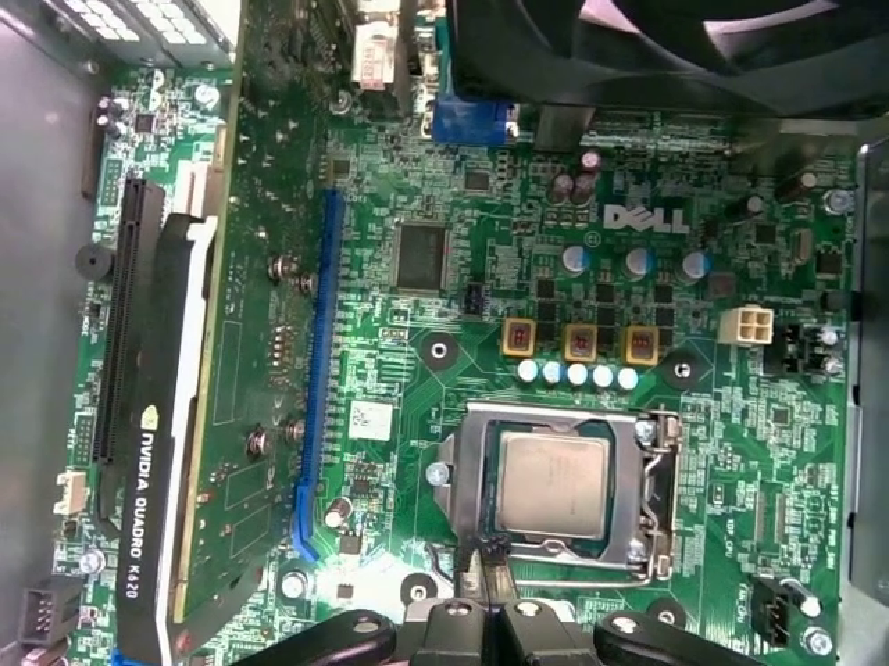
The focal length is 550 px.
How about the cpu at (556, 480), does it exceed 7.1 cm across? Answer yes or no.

no

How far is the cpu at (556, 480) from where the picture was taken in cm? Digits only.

16.4

